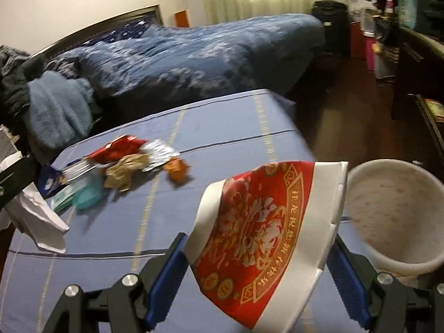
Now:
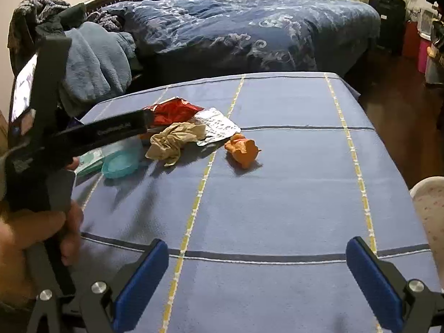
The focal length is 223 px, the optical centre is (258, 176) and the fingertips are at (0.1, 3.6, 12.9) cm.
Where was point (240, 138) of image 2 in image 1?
[173, 160]
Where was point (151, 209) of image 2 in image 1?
[113, 226]
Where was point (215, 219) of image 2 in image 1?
[161, 224]
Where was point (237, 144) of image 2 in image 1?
[171, 165]
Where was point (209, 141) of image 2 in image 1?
[153, 167]
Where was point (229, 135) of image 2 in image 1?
[169, 159]
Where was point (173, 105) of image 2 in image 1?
[122, 142]
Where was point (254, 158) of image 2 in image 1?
[186, 173]
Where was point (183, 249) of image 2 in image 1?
[136, 250]
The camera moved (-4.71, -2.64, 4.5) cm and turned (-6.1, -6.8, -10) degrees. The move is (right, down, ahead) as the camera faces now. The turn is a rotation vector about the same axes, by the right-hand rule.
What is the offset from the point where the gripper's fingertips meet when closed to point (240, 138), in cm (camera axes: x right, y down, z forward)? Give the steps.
Same point in image 1: (173, 160)
Lens distortion: too large to triangulate
Depth ≈ 23.2 cm
Right of the camera = (x − centre x) × depth / focal length = (240 − 258) × 23.2 / 223 = -1.9 cm
Down from the camera = (y − centre y) × depth / focal length = (138 − 176) × 23.2 / 223 = -4.0 cm
From the fingertips = (right, down, depth) − fingertips = (-1.9, -4.0, 23.2) − (0.1, 3.6, 12.9) = (-2.0, -7.6, 10.3) cm
Is that point where the fingertips would close? no
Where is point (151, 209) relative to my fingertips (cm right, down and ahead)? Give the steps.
Same point in image 1: (113, 226)
Lens distortion: significant, but it mostly cancels in the depth
Corrected for the turn = (113, 226) rotated by (6.1, 6.8, 10) degrees = (146, 178)
Parallax in y = 178 − 209 = -31 px
Pixels from centre = 178 − 176 = 2 px
Depth = (focal length × move down − pixels from centre × move ahead) / parallax = (223 × (-2.64) − 2 × 4.5) / (-31) = (-588.72 − 9) / (-31) = -597.72 / (-31) = 19.3 cm
Right of the camera ≈ -10.3 cm
Down from the camera ≈ 3.1 cm
From the fingertips = (right, down, depth) − fingertips = (-10.3, 3.1, 19.3) − (0.1, 3.6, 12.9) = (-10.4, -0.5, 6.4) cm
Is that point where the fingertips would close? no
